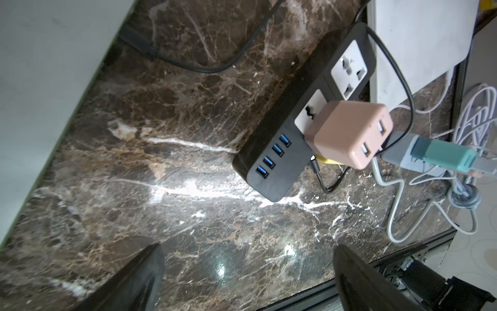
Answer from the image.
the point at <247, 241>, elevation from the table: 0.0 cm.
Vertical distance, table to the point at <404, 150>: 2.9 cm.
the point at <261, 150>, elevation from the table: 2.8 cm.
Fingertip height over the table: 7.8 cm.
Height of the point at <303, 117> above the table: 3.0 cm.
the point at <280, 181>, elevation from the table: 3.1 cm.
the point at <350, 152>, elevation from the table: 7.5 cm.
